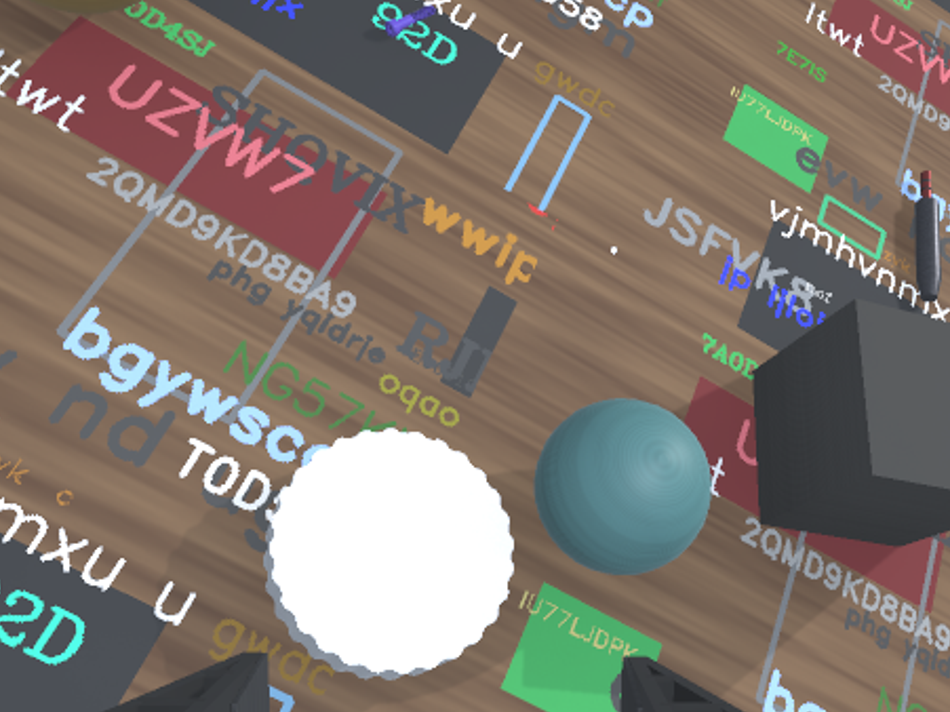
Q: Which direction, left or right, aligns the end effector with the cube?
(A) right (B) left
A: (A) right
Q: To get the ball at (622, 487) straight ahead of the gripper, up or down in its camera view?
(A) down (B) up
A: (B) up
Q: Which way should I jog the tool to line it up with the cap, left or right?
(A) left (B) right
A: (A) left
